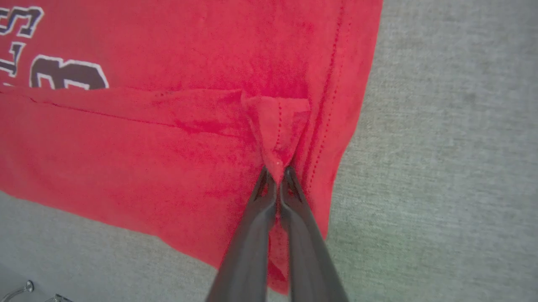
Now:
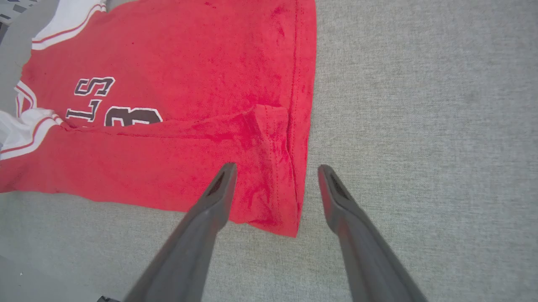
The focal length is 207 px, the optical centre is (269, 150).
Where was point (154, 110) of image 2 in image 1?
[95, 67]
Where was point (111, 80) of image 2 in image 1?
[38, 13]
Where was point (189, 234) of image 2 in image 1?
on the gripper
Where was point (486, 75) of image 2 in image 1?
out of view
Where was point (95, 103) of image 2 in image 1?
[17, 48]
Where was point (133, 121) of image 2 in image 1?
[66, 83]
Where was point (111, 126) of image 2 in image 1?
[37, 87]
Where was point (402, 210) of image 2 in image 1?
[481, 279]
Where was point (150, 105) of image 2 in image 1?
[90, 58]
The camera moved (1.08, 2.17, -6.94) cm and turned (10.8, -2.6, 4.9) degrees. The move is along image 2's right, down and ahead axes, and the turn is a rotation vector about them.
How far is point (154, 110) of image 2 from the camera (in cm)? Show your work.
Match in image 1: (95, 67)
Lens distortion: too large to triangulate
Estimated depth ≈ 20.3 cm
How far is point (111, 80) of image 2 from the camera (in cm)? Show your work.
Match in image 1: (38, 13)
Lens distortion: too large to triangulate
Estimated depth ≈ 23.1 cm
